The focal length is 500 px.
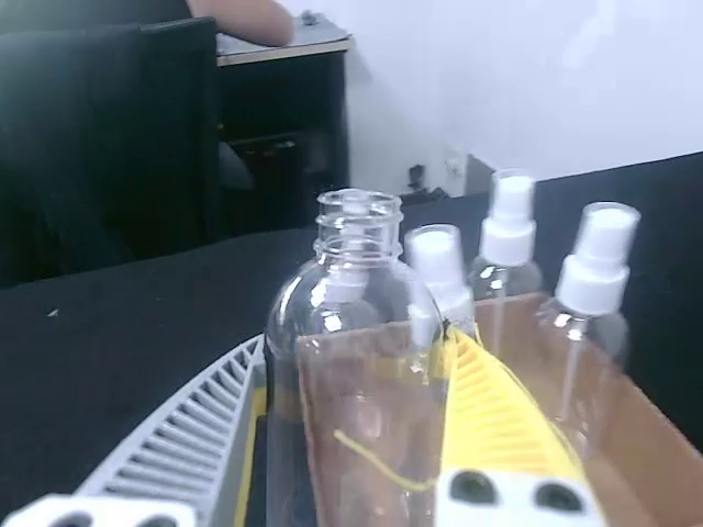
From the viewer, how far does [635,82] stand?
894mm

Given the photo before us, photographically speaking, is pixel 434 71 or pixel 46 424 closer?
pixel 46 424

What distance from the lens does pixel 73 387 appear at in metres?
0.336

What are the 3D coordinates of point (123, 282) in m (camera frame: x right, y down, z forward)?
(-0.188, 0.023, 0.441)

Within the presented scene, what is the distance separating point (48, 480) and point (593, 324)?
288 mm

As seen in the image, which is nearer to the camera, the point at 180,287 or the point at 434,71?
the point at 180,287

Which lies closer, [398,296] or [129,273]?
[398,296]

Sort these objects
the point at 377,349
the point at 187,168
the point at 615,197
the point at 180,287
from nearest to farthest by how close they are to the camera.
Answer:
1. the point at 377,349
2. the point at 180,287
3. the point at 615,197
4. the point at 187,168

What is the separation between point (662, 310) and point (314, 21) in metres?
1.571

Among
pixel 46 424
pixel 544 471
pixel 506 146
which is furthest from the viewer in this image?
pixel 506 146

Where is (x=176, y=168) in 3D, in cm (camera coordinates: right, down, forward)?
(-21.9, -11.9, 67.9)

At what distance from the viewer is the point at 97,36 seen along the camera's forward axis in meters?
0.565

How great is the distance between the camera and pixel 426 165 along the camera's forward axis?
75.19 inches

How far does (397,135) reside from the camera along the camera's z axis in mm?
1864

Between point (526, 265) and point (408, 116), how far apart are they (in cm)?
169.9

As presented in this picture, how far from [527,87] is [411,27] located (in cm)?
63.5

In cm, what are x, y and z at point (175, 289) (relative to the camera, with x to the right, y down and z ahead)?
(-13.9, 2.8, 42.7)

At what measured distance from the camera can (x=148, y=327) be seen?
38.5 cm

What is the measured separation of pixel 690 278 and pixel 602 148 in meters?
0.695

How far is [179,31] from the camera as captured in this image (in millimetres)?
611

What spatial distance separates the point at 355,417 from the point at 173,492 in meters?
0.044

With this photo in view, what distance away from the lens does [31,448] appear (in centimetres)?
29.5

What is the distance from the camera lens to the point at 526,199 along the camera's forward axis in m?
0.208
